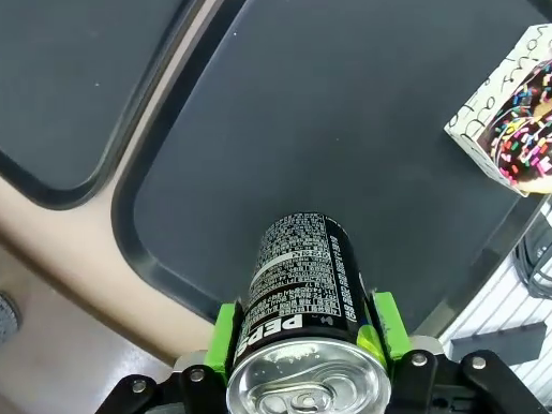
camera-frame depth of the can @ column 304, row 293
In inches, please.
About 4.9 in.
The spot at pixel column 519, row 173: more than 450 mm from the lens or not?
No.
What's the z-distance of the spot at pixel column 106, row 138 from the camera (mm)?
Close to 262 mm.
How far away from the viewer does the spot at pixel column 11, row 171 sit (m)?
It's roughly 0.274 m from the lens.
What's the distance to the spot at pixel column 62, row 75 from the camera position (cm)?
25.0 cm.
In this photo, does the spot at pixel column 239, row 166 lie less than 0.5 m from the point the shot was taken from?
Yes.
